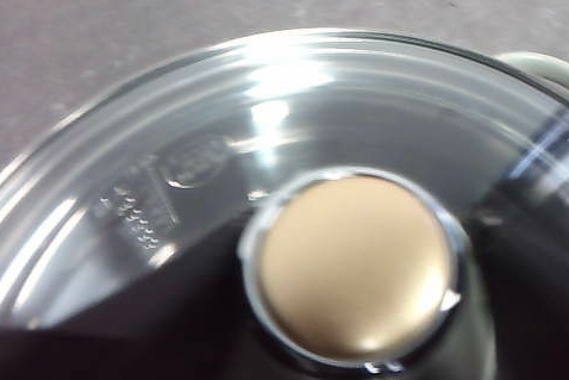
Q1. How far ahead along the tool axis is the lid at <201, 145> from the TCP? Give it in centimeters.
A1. 8.0

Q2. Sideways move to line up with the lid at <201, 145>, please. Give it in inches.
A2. left 2.5

